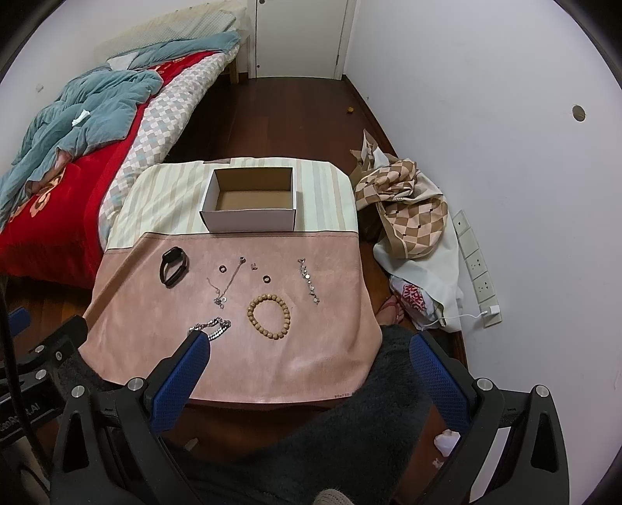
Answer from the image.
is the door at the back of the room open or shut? the door is shut.
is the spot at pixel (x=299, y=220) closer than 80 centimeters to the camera Yes
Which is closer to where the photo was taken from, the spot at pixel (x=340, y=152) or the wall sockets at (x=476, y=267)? The wall sockets at (x=476, y=267)
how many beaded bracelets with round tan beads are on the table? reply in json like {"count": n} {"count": 1}
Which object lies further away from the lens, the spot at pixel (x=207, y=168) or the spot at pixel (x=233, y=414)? The spot at pixel (x=233, y=414)
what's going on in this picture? a robot's grippers are in front of a cloth-covered table with jewellery and a dark wristband laid out on it, in a bedroom with an unmade bed and a pile of stuff by the wall.
